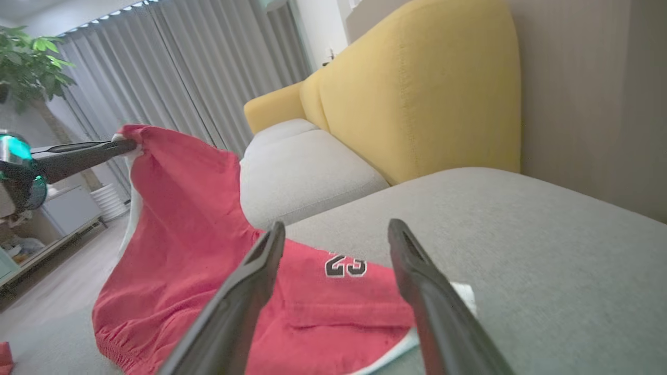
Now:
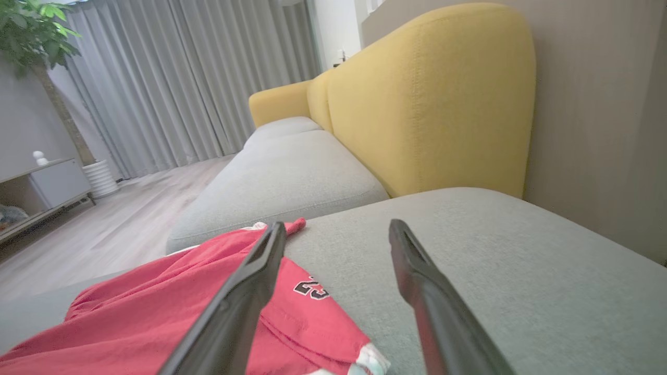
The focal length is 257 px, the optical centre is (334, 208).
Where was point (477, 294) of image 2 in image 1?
[474, 262]
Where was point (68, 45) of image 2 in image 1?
[63, 76]
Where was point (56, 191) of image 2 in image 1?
[68, 219]
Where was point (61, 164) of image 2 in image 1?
[69, 192]
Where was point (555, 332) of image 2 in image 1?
[547, 286]
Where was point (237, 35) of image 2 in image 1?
[225, 45]
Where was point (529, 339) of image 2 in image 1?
[523, 295]
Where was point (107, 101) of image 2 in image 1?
[106, 126]
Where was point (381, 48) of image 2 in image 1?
[366, 42]
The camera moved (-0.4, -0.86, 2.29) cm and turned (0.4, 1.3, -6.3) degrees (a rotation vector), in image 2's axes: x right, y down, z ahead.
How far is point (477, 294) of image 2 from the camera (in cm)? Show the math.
In image 1: (474, 262)
Lens distortion: small
With the camera's turn undone = (474, 262) rotated by (-0.4, -1.3, 6.3) degrees = (460, 278)
Shift in x = 460 - 477 = -17 px
Pixels from centre = 460 - 334 = 126 px
Depth = (focal length * move right - pixels from centre * move ahead) / shift = (257 * (-0.4) - 126 * 2.29) / (-17) = (-102.8 - 288.54) / (-17) = -391.34 / (-17) = 23.0 cm
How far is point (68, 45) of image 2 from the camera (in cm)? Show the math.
In image 1: (63, 76)
Lens distortion: too large to triangulate
Estimated depth ~ 223.1 cm
